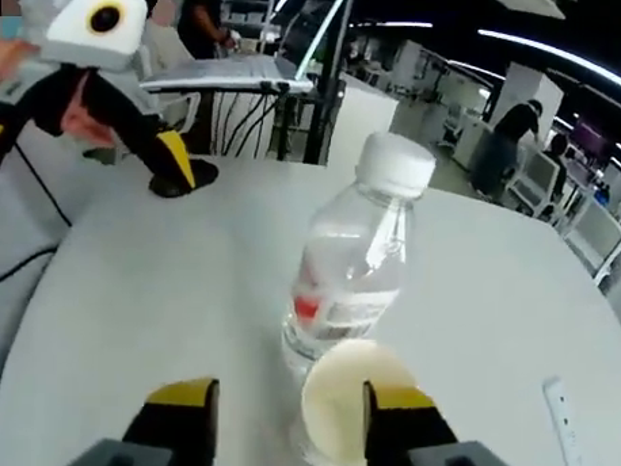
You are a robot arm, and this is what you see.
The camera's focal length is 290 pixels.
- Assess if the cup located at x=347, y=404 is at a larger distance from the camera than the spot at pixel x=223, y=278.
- no
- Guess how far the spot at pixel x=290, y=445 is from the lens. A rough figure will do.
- approx. 16 cm
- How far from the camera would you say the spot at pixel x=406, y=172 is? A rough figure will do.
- approx. 11 cm
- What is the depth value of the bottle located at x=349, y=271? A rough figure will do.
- approx. 13 cm
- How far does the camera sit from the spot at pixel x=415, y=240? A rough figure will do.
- approx. 39 cm
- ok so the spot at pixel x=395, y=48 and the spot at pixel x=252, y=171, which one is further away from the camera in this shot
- the spot at pixel x=395, y=48
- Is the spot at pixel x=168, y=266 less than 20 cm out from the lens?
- no
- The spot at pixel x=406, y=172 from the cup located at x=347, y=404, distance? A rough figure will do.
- approx. 11 cm
